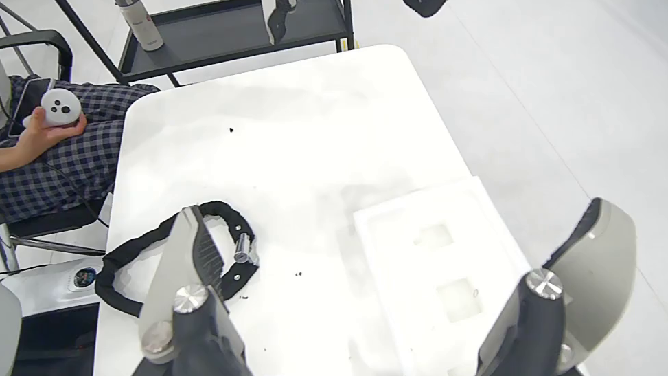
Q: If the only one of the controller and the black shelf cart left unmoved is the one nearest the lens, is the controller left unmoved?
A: yes
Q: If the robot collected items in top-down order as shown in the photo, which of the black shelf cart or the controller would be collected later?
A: the controller
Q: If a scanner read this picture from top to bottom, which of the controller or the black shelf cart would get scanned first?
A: the black shelf cart
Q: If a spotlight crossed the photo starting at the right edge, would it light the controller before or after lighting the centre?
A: after
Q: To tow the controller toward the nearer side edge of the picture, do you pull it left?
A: yes
